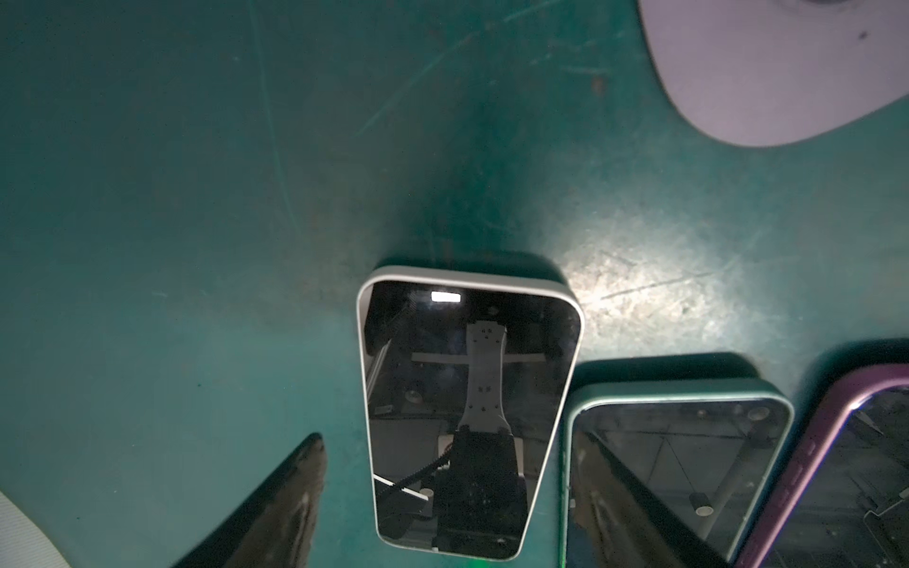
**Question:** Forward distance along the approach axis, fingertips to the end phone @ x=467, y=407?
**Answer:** About 2.5 cm.

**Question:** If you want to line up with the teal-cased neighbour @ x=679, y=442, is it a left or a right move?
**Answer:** Right.

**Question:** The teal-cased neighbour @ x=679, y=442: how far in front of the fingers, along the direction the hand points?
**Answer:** About 1.7 cm.

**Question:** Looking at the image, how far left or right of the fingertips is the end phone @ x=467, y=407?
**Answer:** Right 0.8 cm.

